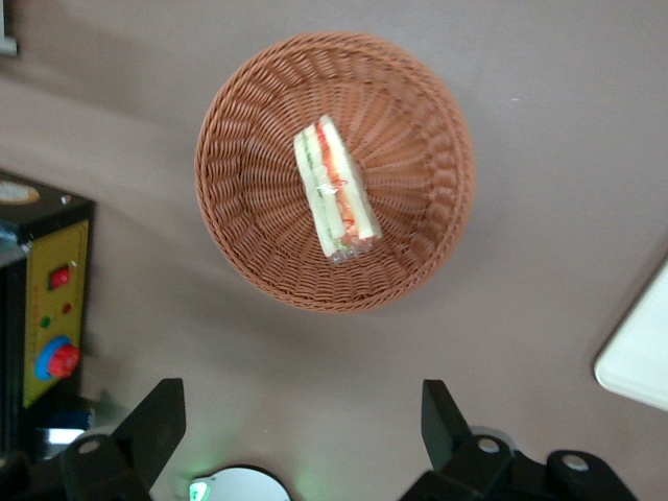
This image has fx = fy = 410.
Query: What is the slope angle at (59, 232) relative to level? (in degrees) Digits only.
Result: 87
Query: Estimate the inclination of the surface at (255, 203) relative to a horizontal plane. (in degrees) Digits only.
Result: 5
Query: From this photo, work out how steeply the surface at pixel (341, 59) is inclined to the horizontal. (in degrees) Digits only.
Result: 60
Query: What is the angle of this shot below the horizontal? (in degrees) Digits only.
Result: 69
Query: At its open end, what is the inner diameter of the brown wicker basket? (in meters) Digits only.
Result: 0.273
